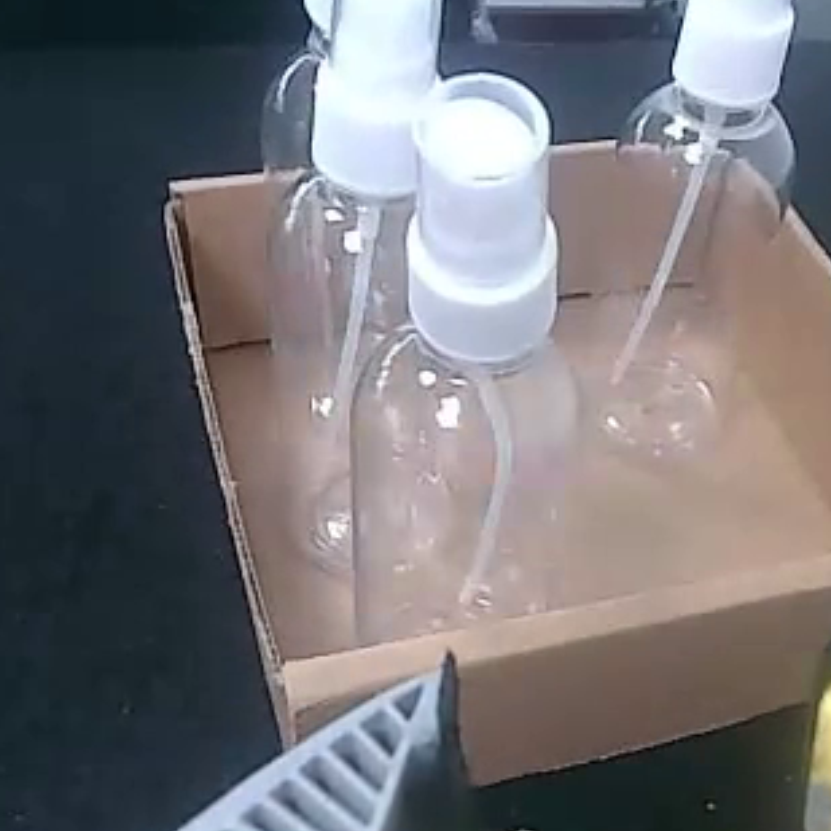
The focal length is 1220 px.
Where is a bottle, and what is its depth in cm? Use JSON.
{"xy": [466, 396], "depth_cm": 20.0}
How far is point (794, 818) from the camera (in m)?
0.266
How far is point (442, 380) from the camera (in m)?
0.200
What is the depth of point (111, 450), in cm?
30.9
